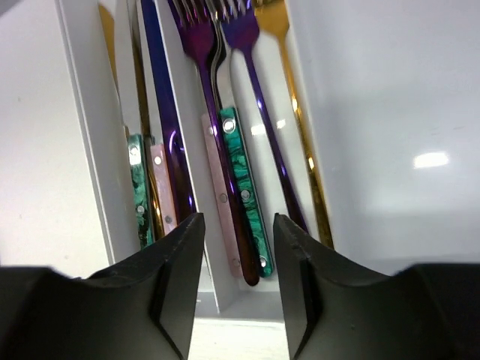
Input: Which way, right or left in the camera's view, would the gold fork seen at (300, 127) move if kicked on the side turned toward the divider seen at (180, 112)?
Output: Right
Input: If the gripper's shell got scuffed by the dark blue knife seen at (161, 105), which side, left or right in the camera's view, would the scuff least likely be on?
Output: Right
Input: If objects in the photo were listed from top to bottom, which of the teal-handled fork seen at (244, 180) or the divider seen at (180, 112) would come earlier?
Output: The divider
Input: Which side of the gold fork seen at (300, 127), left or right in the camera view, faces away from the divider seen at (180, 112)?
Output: Right
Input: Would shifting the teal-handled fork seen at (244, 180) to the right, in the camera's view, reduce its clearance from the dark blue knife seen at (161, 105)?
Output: No
